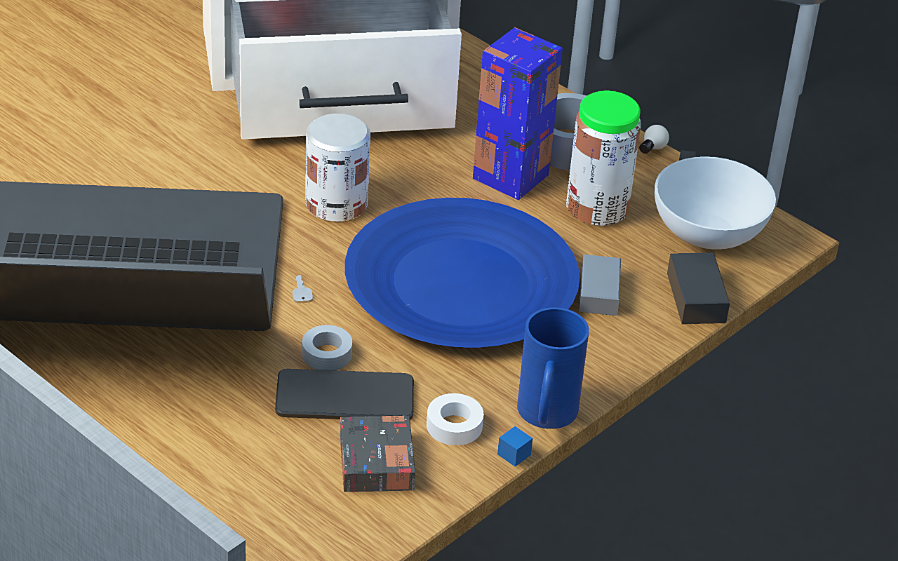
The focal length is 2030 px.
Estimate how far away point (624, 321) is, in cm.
228.8
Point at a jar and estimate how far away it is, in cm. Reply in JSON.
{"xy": [603, 158], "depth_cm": 234.9}
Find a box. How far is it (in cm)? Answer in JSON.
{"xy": [377, 454], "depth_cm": 206.5}
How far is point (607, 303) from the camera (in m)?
2.28
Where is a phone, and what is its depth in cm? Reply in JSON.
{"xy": [343, 394], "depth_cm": 215.8}
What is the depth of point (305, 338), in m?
2.21
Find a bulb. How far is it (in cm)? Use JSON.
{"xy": [654, 139], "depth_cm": 252.4}
